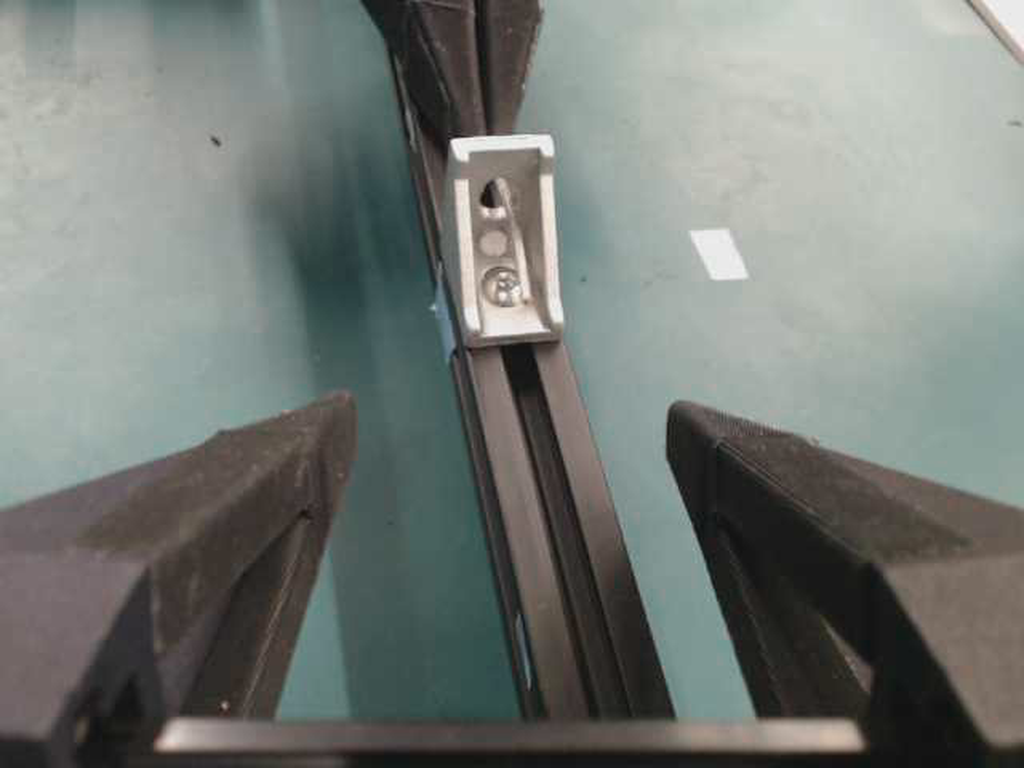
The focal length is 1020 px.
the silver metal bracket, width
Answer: 1 inch
